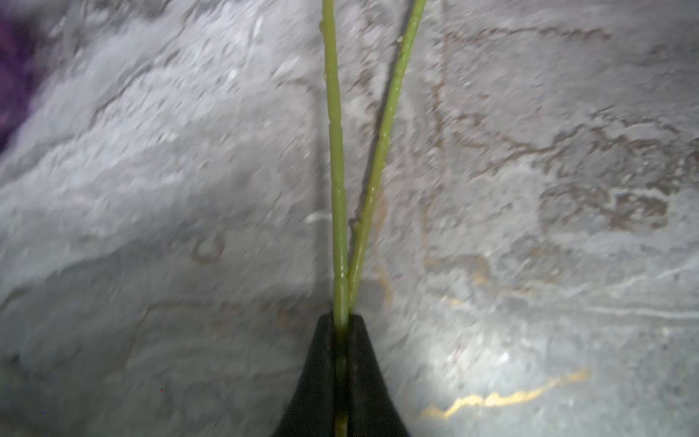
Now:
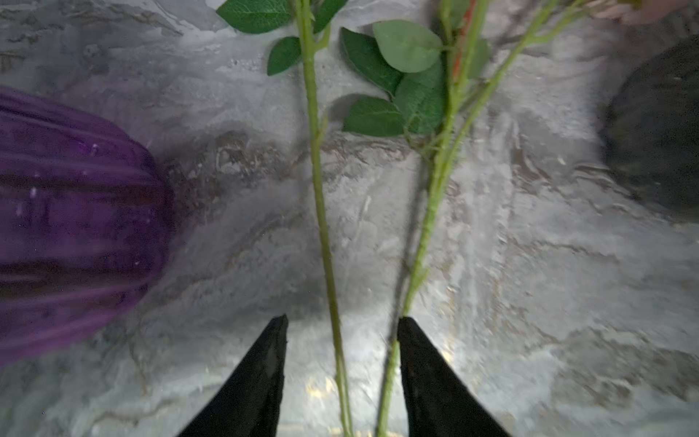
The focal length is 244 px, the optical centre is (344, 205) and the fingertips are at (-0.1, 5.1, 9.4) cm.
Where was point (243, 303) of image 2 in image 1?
[111, 161]
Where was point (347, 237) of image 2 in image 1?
[236, 67]
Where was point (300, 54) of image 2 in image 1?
out of view
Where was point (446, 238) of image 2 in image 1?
[360, 47]
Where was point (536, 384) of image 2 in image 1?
[514, 211]
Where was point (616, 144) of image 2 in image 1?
out of view
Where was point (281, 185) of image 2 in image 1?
[155, 24]
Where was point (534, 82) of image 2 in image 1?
out of view
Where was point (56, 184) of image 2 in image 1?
out of view
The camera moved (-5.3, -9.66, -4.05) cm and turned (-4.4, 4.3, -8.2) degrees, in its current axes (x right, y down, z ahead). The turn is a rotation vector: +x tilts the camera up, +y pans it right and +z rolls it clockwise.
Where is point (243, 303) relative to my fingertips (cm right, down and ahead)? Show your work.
Same point in image 1: (111, 161)
Lens distortion: small
Without the rotation = (111, 161) rotated by (4.4, -4.3, 8.2) degrees = (78, 99)
Shift in y = 99 - 303 = -204 px
Pixels from centre = 99 - 205 = -106 px
Depth = (focal length × move down - pixels from centre × move ahead) / shift = (244 × (-9.66) - (-106) × (-4.05)) / (-204) = (-2357.04 - 429.3) / (-204) = -2786.34 / (-204) = 13.7 cm
Right of the camera ≈ -5.6 cm
Down from the camera ≈ 5.2 cm
From the fingertips = (right, down, depth) - fingertips = (-5.6, 5.2, 13.7) - (-0.1, 5.1, 9.4) = (-5.5, 0.1, 4.3) cm
Is that point where the fingertips would close? no
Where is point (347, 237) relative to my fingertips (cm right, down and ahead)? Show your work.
Same point in image 1: (236, 67)
Lens distortion: small
Without the rotation = (236, 67) rotated by (4.4, -4.3, 8.2) degrees = (231, 19)
Shift in y = 19 - 237 = -218 px
Pixels from centre = 19 - 205 = -186 px
Depth = (focal length × move down - pixels from centre × move ahead) / shift = (244 × (-9.66) - (-186) × (-4.05)) / (-218) = (-2357.04 - 753.3) / (-218) = -3110.34 / (-218) = 14.3 cm
Right of the camera = (x - centre x) × depth / focal length = (347 - 344) × 14.3 / 244 = 0.2 cm
Down from the camera = (y - centre y) × depth / focal length = (237 - 205) × 14.3 / 244 = 1.9 cm
From the fingertips = (right, down, depth) - fingertips = (0.2, 1.9, 14.3) - (-0.1, 5.1, 9.4) = (0.3, -3.2, 4.9) cm
Is that point where the fingertips would close? no
